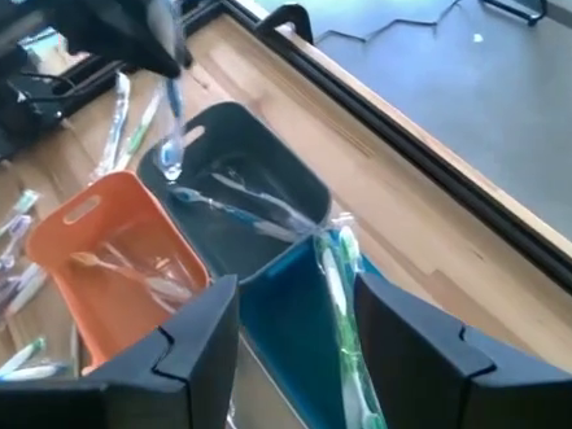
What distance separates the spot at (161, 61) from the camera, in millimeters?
About 274 millimeters.
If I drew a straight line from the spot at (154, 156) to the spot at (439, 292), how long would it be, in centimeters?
About 34.1 centimeters.
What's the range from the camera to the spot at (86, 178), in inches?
About 22.4 inches.
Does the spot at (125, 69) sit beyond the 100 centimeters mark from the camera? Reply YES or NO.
NO.
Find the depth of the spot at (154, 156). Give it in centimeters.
About 48.0 centimeters.
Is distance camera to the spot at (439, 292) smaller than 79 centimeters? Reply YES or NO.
YES.
